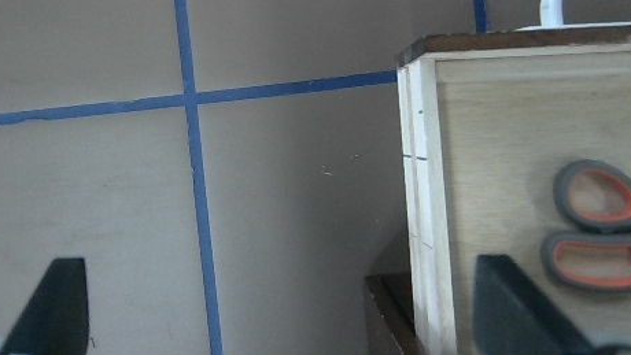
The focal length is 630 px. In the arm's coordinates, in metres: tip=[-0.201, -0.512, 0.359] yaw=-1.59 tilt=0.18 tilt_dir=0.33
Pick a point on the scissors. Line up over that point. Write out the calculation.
Scissors: pixel (615, 255)
Where the gripper would land: (271, 187)
Gap right in the picture ≈ 0.204 m
Gap up in the picture ≈ -0.030 m
Picture right, in the arm's axes = (cos(yaw), sin(yaw)) = (cos(-1.59), sin(-1.59)) = (-0.019, -1.000)
Picture up, in the arm's axes = (-sin(yaw), cos(yaw)) = (1.000, -0.019)
Move = gap right × picture right + gap up × picture up = 0.204 × (-0.019, -1.000) + (-0.030) × (1.000, -0.019) = (-0.034, -0.203) m
Target = tip + move = (-0.201, -0.512) + (-0.034, -0.203) = (-0.235, -0.715) m
Length of the move = √((-0.034)² + (-0.203)²) = 0.206 m
Lined up to begin with (within 0.02 m)? 0.206 ≥ 0.02, so no
